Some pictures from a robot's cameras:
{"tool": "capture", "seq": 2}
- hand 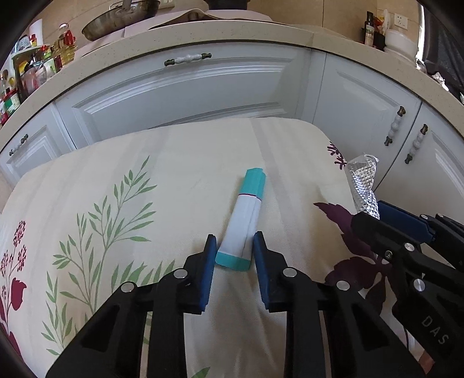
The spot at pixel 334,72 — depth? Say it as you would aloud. thirty-nine centimetres
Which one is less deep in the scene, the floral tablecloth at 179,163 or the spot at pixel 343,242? the spot at pixel 343,242
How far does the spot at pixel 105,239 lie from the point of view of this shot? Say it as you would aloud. thirteen centimetres
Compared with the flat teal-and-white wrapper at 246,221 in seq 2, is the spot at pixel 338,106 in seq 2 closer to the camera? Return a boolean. false
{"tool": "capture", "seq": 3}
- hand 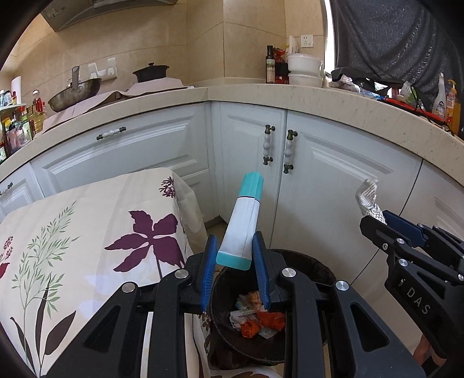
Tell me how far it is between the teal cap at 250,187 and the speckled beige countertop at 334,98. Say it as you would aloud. twenty-seven centimetres
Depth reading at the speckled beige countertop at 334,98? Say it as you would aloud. twenty-six centimetres
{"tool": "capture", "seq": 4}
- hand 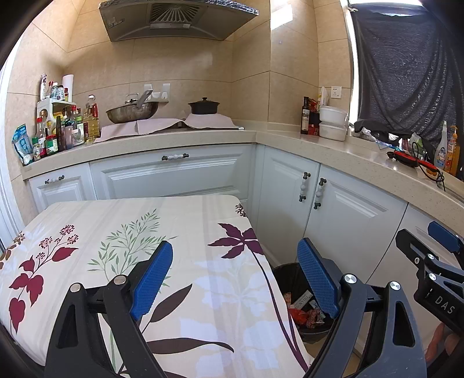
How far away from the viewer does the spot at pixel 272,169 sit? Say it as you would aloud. eighty-two centimetres
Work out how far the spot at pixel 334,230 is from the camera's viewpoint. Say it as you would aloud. fifty-five centimetres
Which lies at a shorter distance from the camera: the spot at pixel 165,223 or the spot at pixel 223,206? the spot at pixel 165,223
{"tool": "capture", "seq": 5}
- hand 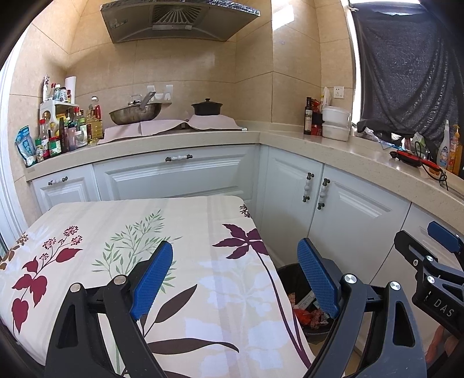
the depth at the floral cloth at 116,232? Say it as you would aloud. thirty-five centimetres
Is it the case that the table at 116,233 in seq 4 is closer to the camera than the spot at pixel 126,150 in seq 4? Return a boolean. true
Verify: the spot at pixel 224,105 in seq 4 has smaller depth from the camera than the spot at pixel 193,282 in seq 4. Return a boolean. false
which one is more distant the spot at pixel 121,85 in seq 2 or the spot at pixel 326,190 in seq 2 the spot at pixel 121,85 in seq 2
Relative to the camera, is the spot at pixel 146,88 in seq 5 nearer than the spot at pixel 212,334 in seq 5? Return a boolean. false
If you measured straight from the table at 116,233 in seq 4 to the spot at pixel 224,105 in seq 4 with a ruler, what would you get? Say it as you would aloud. one hundred twenty-two centimetres
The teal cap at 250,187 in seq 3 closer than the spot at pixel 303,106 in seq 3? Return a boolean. true
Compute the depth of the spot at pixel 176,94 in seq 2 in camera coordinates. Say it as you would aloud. forty centimetres
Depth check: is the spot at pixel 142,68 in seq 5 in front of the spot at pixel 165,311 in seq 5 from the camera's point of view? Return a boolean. false
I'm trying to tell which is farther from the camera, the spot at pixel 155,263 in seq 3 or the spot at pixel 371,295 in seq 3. the spot at pixel 371,295 in seq 3
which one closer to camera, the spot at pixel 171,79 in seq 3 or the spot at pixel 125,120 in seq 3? the spot at pixel 125,120 in seq 3
